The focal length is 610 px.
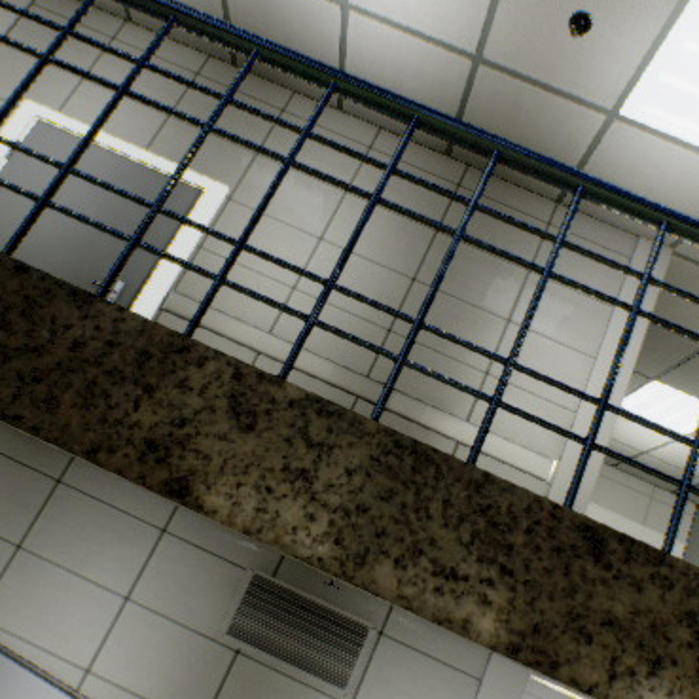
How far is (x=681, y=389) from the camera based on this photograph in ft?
22.2

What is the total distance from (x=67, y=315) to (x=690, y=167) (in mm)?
4469

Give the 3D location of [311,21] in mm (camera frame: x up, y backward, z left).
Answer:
(2385, -4779, 273)

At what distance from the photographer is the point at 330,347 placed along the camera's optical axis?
4.63m

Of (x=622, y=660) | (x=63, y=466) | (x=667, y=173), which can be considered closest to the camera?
(x=622, y=660)

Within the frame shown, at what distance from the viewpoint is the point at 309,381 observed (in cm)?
452

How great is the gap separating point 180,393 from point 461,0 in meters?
3.86

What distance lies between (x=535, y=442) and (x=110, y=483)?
3.06 metres

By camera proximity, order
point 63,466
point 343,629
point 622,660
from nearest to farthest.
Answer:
point 622,660, point 343,629, point 63,466

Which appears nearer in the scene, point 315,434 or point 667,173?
point 315,434

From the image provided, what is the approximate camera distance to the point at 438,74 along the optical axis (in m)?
4.67

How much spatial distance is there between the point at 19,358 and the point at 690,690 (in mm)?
1393

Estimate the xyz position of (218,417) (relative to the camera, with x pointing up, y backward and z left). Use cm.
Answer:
(-14, -117, 25)

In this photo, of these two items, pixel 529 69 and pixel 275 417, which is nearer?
pixel 275 417

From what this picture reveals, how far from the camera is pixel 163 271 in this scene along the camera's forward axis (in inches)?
188

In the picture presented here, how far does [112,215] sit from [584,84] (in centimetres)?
356

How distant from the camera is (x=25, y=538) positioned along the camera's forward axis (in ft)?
13.1

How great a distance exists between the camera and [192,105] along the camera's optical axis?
540cm

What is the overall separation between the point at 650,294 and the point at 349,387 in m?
2.57

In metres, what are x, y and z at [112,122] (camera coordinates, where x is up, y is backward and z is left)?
(1.84, -5.29, 1.95)

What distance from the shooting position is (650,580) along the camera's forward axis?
1.09 m

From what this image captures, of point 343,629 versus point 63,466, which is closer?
point 343,629

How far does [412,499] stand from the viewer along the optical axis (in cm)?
112
